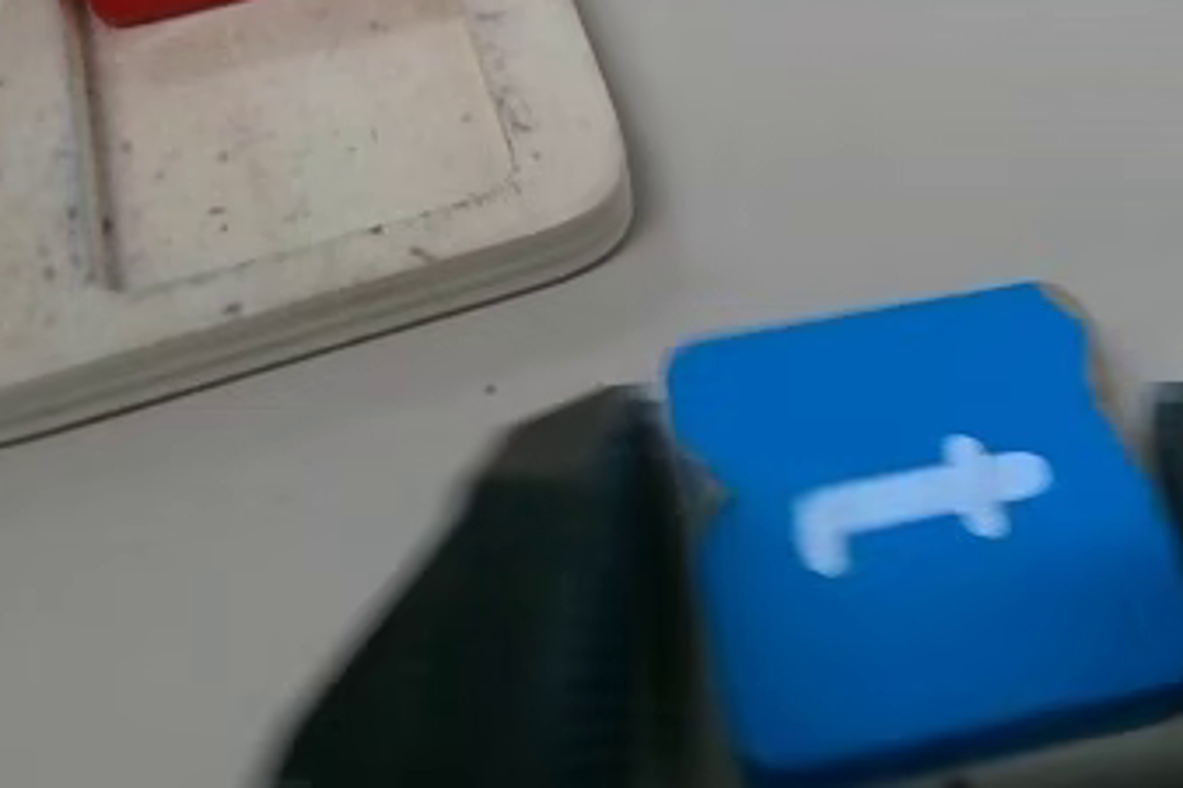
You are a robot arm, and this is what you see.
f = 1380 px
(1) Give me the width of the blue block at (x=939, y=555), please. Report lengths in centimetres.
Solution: 3.1 centimetres
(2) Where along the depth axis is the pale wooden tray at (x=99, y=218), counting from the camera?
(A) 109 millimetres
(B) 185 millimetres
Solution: (A)
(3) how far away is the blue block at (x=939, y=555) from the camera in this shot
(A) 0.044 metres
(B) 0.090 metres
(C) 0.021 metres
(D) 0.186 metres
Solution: (B)
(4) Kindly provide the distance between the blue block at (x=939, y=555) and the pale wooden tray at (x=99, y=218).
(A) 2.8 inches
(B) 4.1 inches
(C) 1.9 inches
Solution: (A)
